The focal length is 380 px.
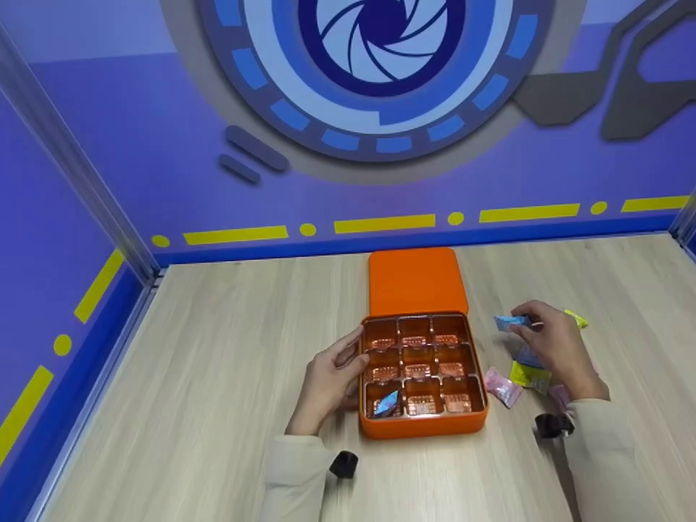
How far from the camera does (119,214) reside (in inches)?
31.59

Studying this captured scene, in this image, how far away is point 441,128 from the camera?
674 millimetres

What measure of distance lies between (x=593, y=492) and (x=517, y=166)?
21.64 inches

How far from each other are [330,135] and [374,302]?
0.318 meters

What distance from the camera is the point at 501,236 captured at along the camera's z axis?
823 mm

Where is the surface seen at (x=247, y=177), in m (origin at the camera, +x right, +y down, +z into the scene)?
(-0.189, -0.159, 0.752)

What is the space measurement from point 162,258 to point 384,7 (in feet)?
2.227

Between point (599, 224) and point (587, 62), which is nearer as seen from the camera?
point (587, 62)

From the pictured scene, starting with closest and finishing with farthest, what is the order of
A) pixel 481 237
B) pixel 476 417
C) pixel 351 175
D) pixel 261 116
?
1. pixel 476 417
2. pixel 261 116
3. pixel 351 175
4. pixel 481 237

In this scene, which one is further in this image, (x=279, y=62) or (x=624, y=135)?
(x=624, y=135)

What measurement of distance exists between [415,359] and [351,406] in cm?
12.9

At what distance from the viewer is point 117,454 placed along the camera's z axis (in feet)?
1.998

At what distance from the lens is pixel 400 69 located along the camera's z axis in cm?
60.7

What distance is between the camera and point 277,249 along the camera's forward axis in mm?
862

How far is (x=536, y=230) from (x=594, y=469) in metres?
0.515

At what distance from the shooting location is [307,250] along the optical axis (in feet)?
2.836

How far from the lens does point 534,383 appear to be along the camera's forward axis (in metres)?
0.577

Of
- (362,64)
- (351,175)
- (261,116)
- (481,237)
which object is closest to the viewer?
(362,64)

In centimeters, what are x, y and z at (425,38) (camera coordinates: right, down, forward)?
(11.9, -34.2, 57.5)

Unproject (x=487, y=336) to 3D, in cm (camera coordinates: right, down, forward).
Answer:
(24.9, 13.5, 66.5)

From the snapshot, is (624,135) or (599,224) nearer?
(624,135)

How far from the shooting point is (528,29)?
556 mm

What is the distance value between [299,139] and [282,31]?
6.81 inches
